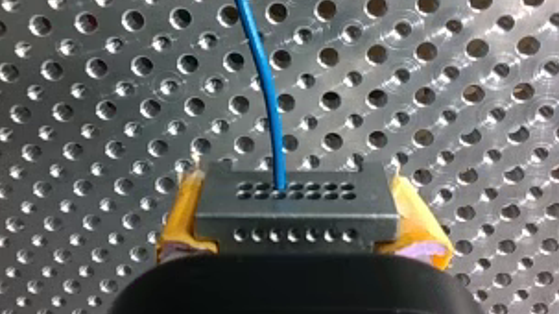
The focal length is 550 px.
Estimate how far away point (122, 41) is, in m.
0.236
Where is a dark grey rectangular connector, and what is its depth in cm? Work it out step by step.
Pixel: (333, 215)
Edges: (198, 207), (395, 207)
Size in pixels = 395 − 198 = 197 px
Actual size ≈ 4.1 cm
Distance = focal length × actual size / size in pixels = 550 × 4.1 / 197 = 11.4 cm
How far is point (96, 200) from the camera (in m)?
0.270
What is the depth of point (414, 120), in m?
0.242
